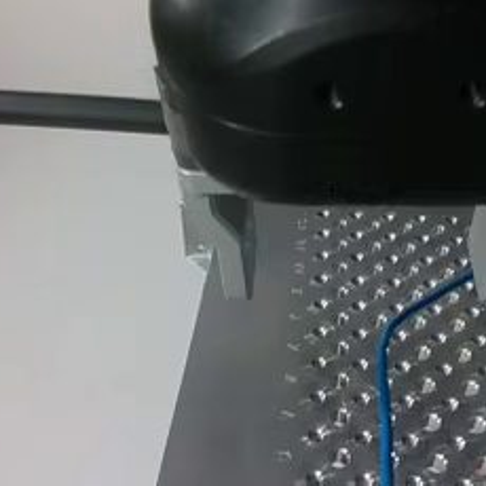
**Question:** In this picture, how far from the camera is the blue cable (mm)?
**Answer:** The distance from the camera to the blue cable is 282 mm.

